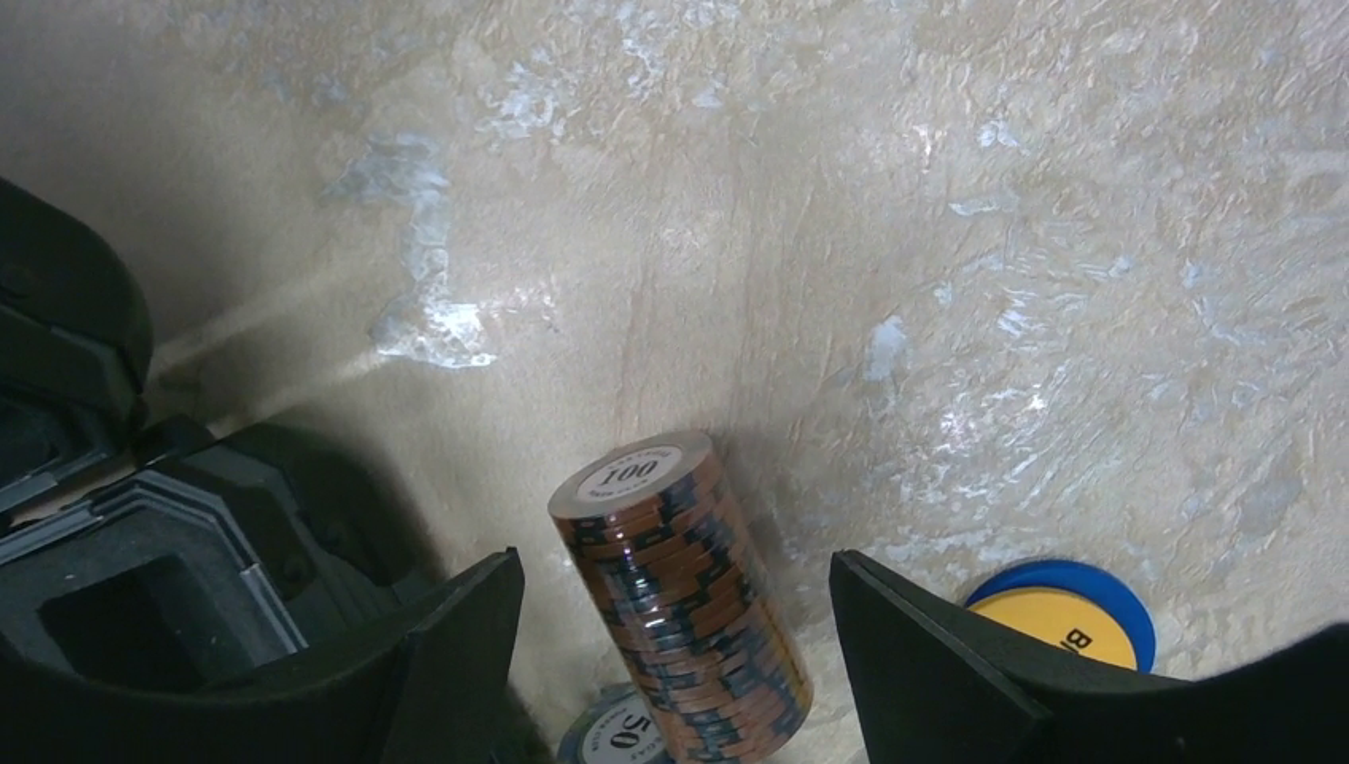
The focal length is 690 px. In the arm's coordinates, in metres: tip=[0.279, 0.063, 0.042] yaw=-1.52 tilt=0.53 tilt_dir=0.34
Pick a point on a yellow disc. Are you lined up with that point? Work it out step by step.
Yellow disc: pixel (1055, 616)
Going straight down, the gripper lands at: (675, 561)
Offset right in the picture ≈ 0.089 m
Offset up in the picture ≈ -0.024 m
Picture right, in the arm's axes = (cos(yaw), sin(yaw)) = (cos(-1.52), sin(-1.52)) = (0.051, -0.999)
Picture up, in the arm's axes = (-sin(yaw), cos(yaw)) = (0.999, 0.051)
Move = offset right × picture right + offset up × picture up = 0.089 × (0.051, -0.999) + (-0.024) × (0.999, 0.051) = (-0.019, -0.090) m
Target = tip + move = (0.279, 0.063) + (-0.019, -0.090) = (0.260, -0.027) m
Length of the move = √((-0.019)² + (-0.090)²) = 0.092 m
Lined up (within 0.02 m)? 0.092 ≥ 0.02, so no
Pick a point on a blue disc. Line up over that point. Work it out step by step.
Blue disc: pixel (1055, 573)
Going straight down, the gripper lands at: (675, 561)
Offset right in the picture ≈ 0.089 m
Offset up in the picture ≈ -0.015 m
Picture right, in the arm's axes = (cos(yaw), sin(yaw)) = (cos(-1.52), sin(-1.52)) = (0.051, -0.999)
Picture up, in the arm's axes = (-sin(yaw), cos(yaw)) = (0.999, 0.051)
Move = offset right × picture right + offset up × picture up = 0.089 × (0.051, -0.999) + (-0.015) × (0.999, 0.051) = (-0.010, -0.090) m
Target = tip + move = (0.279, 0.063) + (-0.010, -0.090) = (0.269, -0.027) m
Length of the move = √((-0.010)² + (-0.090)²) = 0.091 m
Already lined up (within 0.02 m)? 0.091 ≥ 0.02, so no
